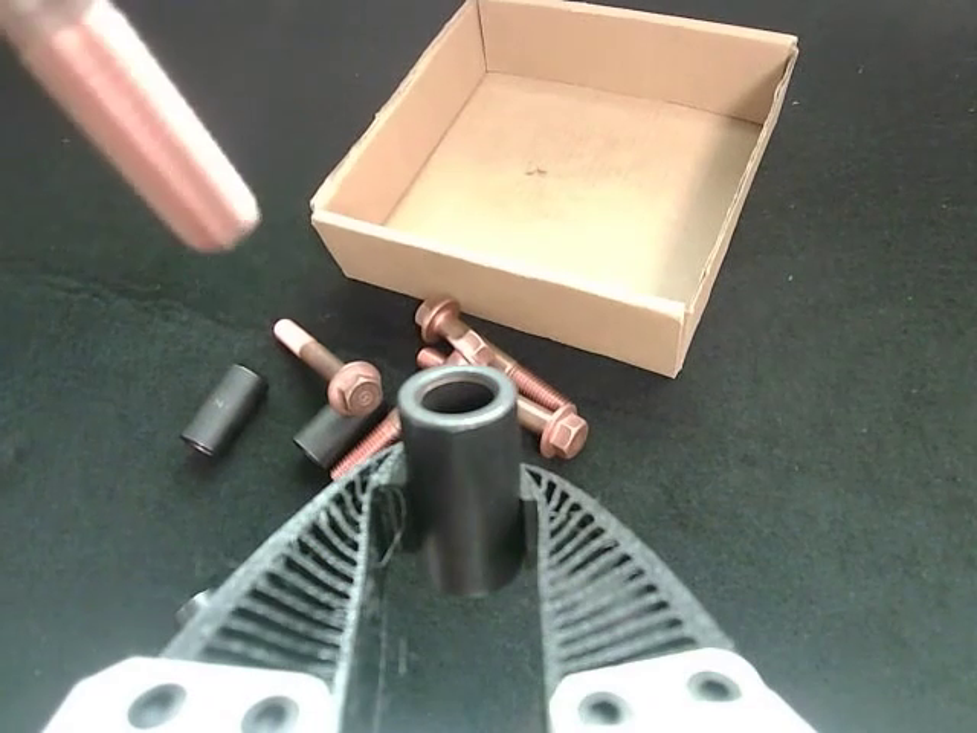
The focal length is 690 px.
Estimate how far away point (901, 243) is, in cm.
28.7
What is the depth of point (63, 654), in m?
0.252
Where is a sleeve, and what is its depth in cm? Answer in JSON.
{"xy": [463, 527], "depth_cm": 11.8}
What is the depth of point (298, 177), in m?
0.380
